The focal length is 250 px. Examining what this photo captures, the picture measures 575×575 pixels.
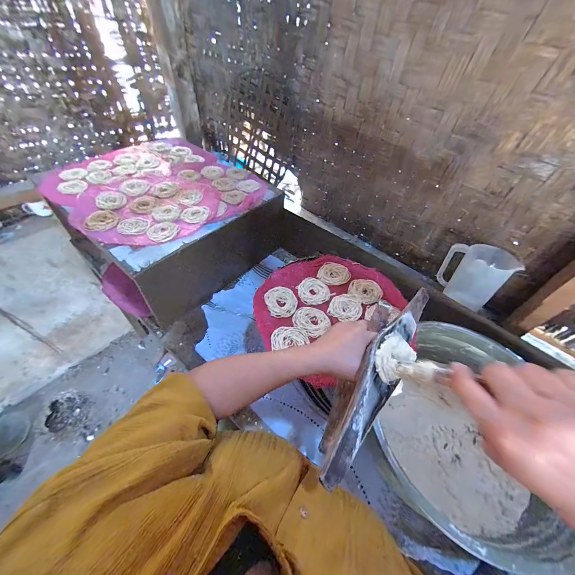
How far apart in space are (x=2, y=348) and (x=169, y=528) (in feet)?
4.570

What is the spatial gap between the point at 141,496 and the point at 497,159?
81.7 cm

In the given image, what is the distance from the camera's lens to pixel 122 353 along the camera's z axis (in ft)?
4.813

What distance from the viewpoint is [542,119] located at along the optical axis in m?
0.491

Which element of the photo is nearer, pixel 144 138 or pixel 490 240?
pixel 490 240

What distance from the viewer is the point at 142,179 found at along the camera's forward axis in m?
0.775

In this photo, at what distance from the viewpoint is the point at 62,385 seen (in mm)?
1320

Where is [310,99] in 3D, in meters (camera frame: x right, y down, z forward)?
(0.069, -0.588, 0.791)

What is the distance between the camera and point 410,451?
0.558 meters

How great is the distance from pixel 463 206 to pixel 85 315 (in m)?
1.602

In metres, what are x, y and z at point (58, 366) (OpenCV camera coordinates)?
(-1.167, 0.403, 1.265)

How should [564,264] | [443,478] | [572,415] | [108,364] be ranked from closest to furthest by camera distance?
[572,415]
[443,478]
[564,264]
[108,364]

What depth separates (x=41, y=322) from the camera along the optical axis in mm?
1102

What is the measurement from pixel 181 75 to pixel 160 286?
95.3 cm

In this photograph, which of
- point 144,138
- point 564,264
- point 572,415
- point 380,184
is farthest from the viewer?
point 144,138

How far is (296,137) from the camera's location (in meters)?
0.902

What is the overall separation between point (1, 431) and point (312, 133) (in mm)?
1816

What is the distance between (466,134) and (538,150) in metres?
0.137

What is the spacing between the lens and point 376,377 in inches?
11.61

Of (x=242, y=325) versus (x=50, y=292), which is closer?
(x=242, y=325)

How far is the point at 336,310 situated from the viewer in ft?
1.889

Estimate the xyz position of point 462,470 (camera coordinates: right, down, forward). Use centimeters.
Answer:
(36.4, 38.3, 53.6)
